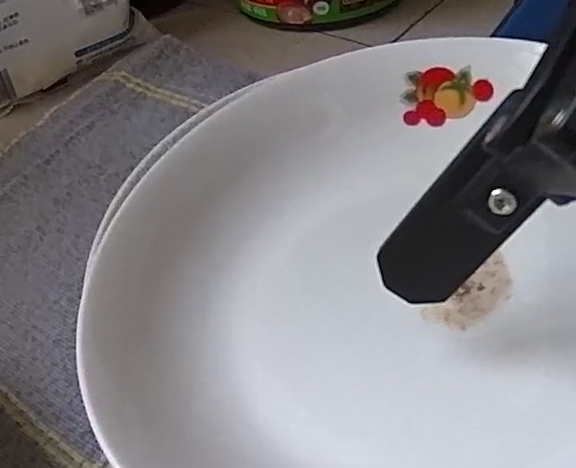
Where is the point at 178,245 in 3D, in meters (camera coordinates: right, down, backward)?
(-0.032, 0.003, -0.196)

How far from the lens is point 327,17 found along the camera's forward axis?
32.7 cm

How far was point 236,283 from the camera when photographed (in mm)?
197

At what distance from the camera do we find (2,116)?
326 millimetres

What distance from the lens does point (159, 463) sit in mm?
134

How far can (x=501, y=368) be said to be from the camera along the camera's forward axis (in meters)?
0.163

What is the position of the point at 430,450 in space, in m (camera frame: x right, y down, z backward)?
(0.033, 0.051, -0.151)

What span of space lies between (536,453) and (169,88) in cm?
23.7

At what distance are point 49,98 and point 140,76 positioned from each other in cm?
5.4

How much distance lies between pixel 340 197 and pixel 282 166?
21 millimetres

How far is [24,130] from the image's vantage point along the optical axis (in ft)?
1.003

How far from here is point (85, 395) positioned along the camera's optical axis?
0.143 m

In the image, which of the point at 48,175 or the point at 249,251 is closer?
the point at 249,251

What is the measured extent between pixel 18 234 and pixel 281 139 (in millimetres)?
120

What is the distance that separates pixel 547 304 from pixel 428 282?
57 millimetres

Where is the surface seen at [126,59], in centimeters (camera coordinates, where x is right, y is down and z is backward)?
(-8.3, -8.9, -32.8)

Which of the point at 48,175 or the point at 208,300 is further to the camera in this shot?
the point at 48,175

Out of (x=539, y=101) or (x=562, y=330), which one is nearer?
(x=539, y=101)

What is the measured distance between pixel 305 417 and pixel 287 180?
81 millimetres

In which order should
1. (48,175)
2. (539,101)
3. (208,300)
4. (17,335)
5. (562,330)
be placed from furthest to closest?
1. (48,175)
2. (17,335)
3. (208,300)
4. (562,330)
5. (539,101)

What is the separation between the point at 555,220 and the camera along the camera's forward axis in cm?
19.2

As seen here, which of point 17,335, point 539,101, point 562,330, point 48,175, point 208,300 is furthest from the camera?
point 48,175

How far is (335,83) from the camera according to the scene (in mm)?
218
